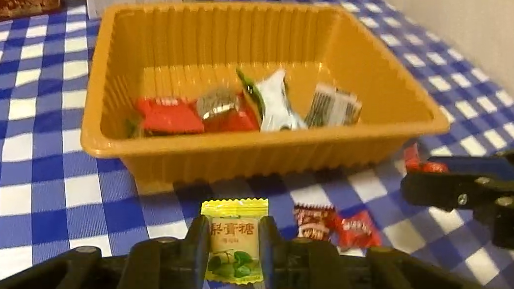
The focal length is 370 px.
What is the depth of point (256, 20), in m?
0.379
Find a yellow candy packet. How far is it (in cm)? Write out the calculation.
Pixel: (233, 261)
Edge pixels: (234, 199), (234, 283)
Apparent size = 283 - 199 = 84 px
Actual size ~ 3.5 cm
Distance from the camera = focal length * actual size / apparent size = 370 * 3.5 / 84 = 15.4 cm
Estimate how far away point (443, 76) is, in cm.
45.1
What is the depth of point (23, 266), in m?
0.197
